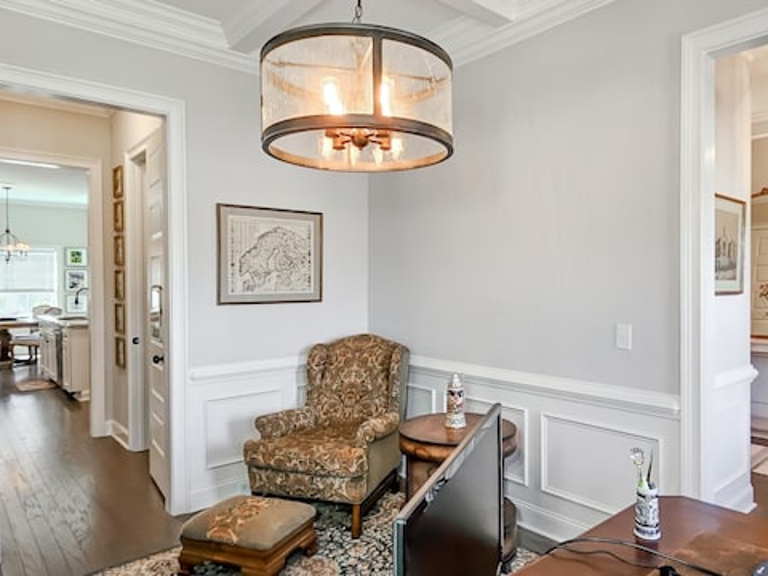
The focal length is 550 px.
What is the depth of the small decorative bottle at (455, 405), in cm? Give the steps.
Edge pixels: (455, 373), (455, 429)
Actual size ≈ 28.9 cm
Size in pixels = 429 − 373 = 56 px
Depth = focal length × actual size / size in pixels = 550 × 28.9 / 56 = 283.8 cm
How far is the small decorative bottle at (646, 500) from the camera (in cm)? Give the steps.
Edge pixels: (642, 448), (645, 541)
Actual size ≈ 22.0 cm
Size in pixels = √((645 − 642)² + (541 − 448)²) = 93 px
Depth = focal length × actual size / size in pixels = 550 × 22.0 / 93 = 130.1 cm
